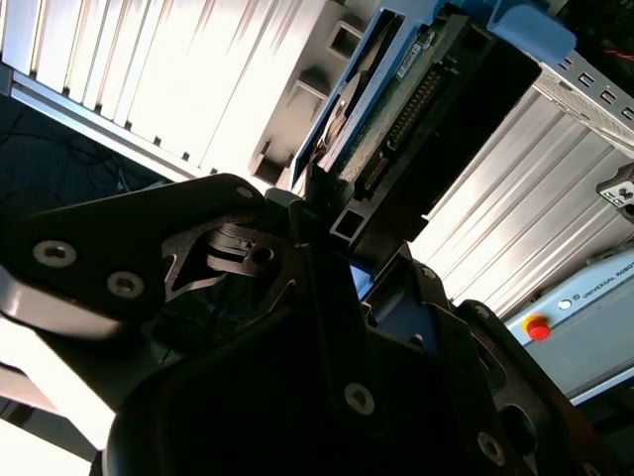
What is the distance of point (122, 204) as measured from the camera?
0.086m

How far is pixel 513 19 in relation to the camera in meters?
0.094

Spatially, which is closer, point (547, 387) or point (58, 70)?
point (547, 387)

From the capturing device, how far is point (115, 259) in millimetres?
73

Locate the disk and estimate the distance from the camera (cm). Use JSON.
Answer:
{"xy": [396, 108], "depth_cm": 11.2}

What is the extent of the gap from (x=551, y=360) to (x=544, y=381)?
2.005 ft

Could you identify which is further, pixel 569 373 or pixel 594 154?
pixel 569 373

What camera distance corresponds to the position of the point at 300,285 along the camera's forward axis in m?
0.093

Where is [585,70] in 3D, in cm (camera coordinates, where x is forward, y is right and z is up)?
(26.7, 18.6, 11.4)

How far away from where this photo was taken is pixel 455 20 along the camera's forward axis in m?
0.102

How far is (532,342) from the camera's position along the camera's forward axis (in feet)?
1.927

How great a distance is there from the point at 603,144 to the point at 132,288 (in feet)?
1.838

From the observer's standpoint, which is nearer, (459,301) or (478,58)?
(478,58)

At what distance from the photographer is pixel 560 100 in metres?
0.383

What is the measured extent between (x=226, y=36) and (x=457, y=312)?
1.375 ft

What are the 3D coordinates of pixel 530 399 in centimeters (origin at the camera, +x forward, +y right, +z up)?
(9.8, 5.4, -4.1)

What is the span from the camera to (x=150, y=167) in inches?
20.48

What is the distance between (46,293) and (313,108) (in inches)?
16.74
